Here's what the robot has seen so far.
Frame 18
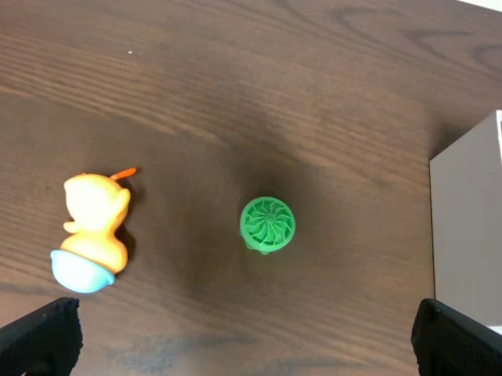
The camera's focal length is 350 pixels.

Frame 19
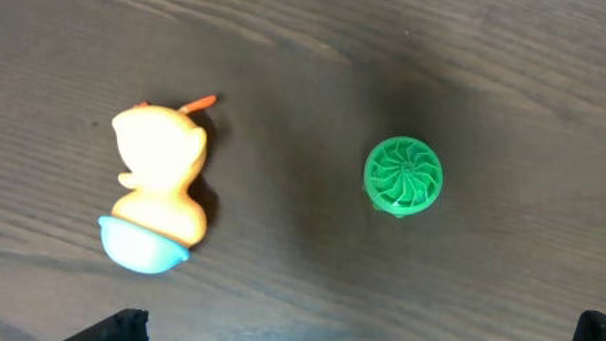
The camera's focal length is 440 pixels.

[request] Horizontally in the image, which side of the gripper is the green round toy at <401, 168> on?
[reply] Right
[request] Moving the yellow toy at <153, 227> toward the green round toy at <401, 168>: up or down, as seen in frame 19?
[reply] Up
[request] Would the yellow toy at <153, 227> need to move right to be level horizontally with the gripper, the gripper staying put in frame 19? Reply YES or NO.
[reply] YES
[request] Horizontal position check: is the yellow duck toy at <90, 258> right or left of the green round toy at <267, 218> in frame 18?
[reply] Left
